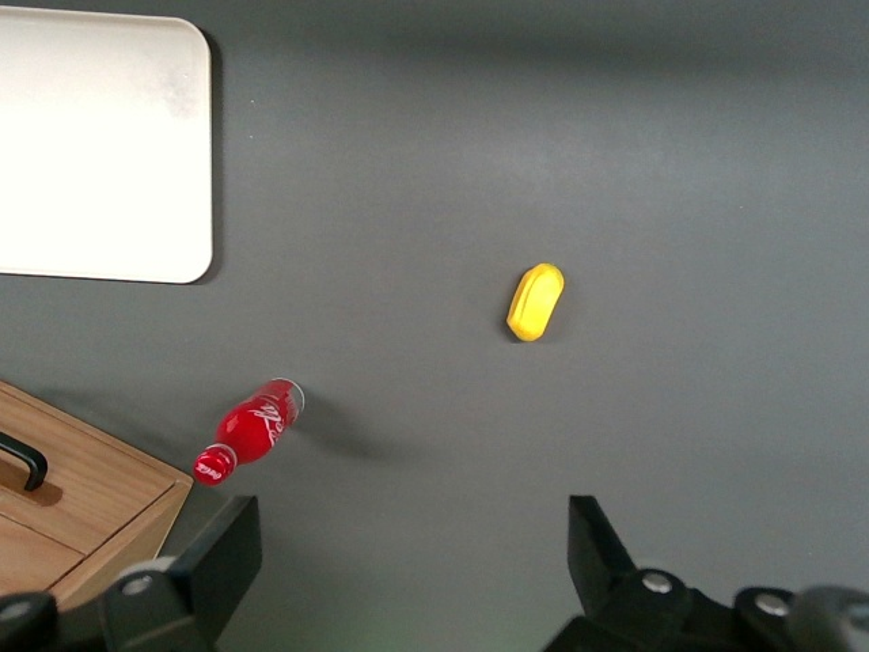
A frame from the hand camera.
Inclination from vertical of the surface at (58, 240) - 90°
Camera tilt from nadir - 9°
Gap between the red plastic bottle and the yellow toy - 237 mm
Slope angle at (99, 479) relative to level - 83°
